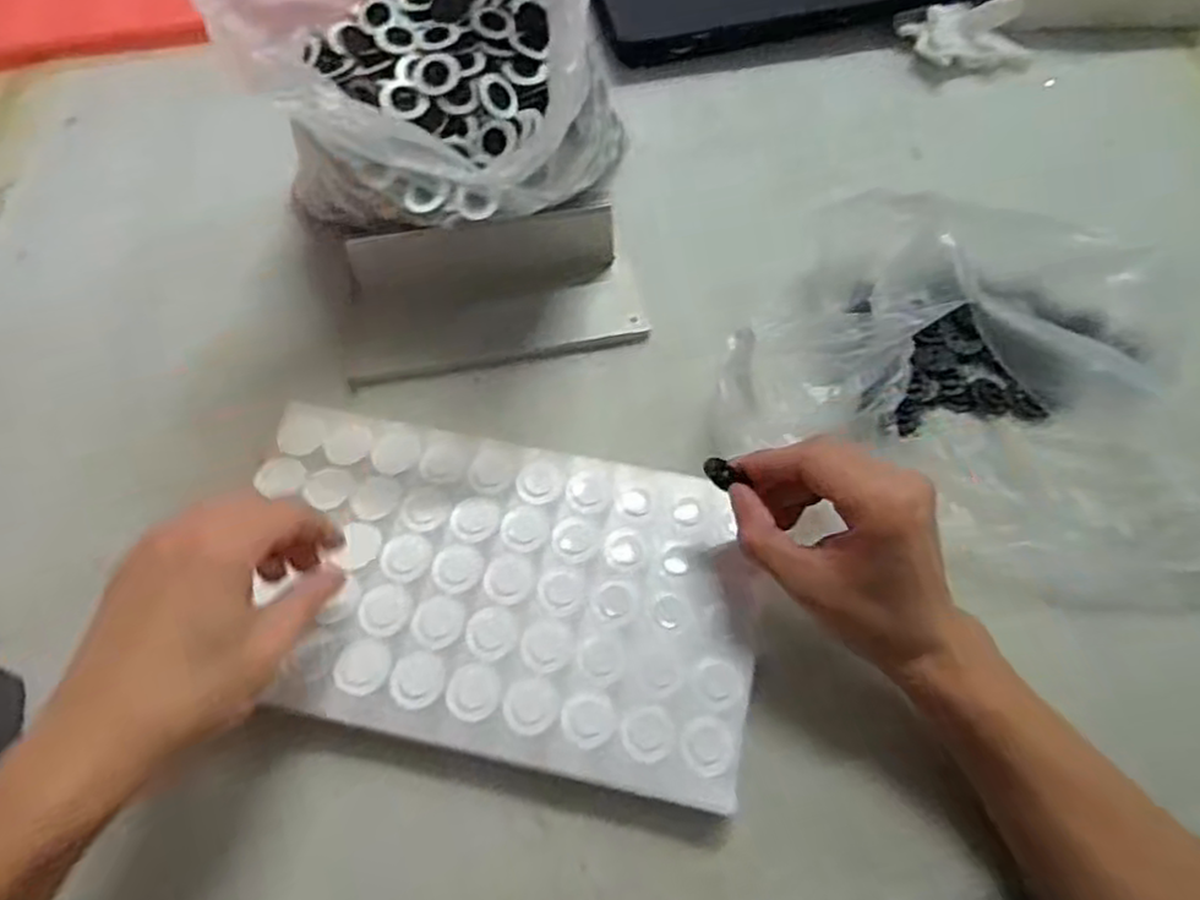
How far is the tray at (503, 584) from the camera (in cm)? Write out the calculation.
Opposite edges: (255, 487), (748, 578)
True size ~ 26.3 cm
Size in the image = sqrt((748 - 255)**2 + (578 - 487)**2) = 501 px
Focal length ~ 810 px
Depth = focal length * true size / size in the image = 810 * 26.3 / 501 = 42.5 cm
